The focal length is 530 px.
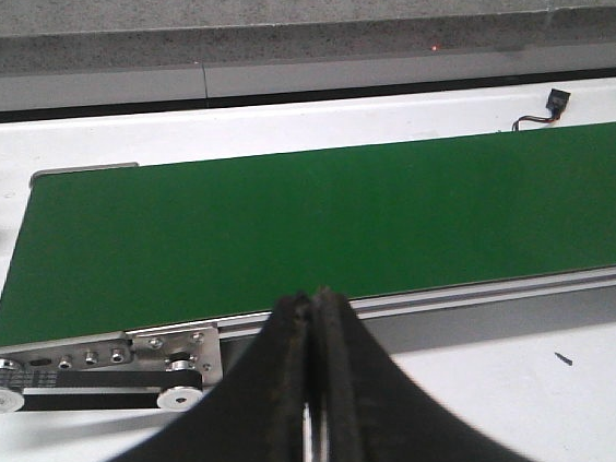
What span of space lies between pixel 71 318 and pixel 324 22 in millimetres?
370

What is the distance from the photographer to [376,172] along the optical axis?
1.363 ft

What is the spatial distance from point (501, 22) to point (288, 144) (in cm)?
26.1

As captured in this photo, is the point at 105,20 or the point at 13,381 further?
the point at 105,20

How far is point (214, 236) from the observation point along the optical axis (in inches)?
14.44

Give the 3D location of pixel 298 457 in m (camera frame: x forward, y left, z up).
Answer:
(0.073, 0.001, -0.030)

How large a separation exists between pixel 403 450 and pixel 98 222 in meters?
0.350

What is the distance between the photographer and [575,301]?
42.3cm

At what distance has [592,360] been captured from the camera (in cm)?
38.6

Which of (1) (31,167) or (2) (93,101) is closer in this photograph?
(1) (31,167)

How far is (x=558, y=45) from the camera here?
606 mm

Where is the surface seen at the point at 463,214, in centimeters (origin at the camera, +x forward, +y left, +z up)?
(38.6, -11.2, 1.2)

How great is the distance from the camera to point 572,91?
630mm

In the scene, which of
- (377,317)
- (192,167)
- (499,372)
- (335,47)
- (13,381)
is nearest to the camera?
(13,381)

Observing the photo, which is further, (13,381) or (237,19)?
(237,19)

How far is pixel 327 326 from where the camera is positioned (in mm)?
99

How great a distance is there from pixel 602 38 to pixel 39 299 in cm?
62.0

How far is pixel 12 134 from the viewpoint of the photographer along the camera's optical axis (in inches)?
21.42

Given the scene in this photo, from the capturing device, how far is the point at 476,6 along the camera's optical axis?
564 mm

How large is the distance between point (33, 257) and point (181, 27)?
273 millimetres

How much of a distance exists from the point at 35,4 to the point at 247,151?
0.258 meters

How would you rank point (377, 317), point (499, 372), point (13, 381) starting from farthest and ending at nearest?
point (499, 372) > point (377, 317) > point (13, 381)

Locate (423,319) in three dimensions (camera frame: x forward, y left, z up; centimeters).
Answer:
(40.9, -8.7, -6.7)
